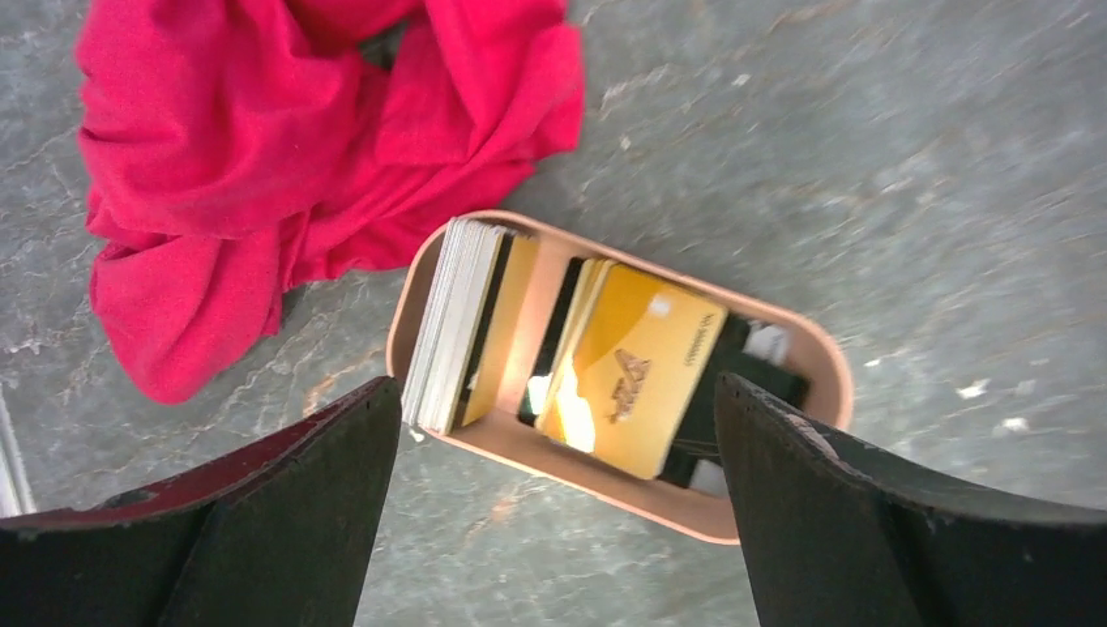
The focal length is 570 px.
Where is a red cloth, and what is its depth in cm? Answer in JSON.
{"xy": [261, 157], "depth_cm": 20.1}
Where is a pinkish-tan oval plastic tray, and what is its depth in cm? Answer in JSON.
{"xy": [820, 370], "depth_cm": 23.8}
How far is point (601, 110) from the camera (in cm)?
26.5
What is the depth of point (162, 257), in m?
0.226
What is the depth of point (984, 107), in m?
0.248
